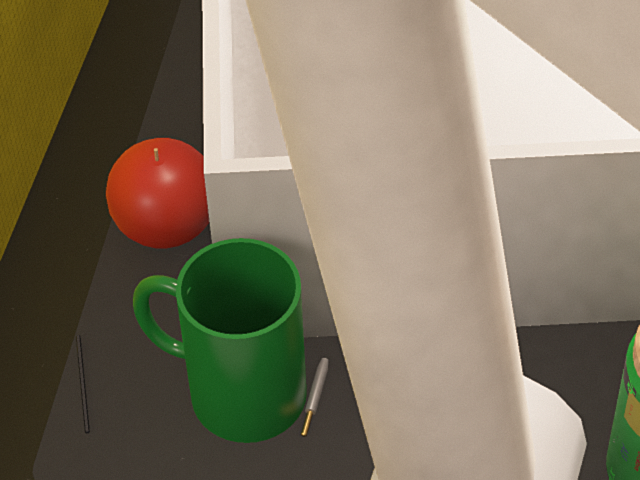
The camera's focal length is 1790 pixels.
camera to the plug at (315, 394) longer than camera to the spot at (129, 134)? no
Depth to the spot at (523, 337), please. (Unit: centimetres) about 116.3 centimeters
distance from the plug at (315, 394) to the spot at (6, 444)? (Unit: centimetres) about 79.1 centimeters
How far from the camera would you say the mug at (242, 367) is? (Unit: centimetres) about 105.3 centimeters
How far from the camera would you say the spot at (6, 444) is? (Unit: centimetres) about 184.5 centimeters
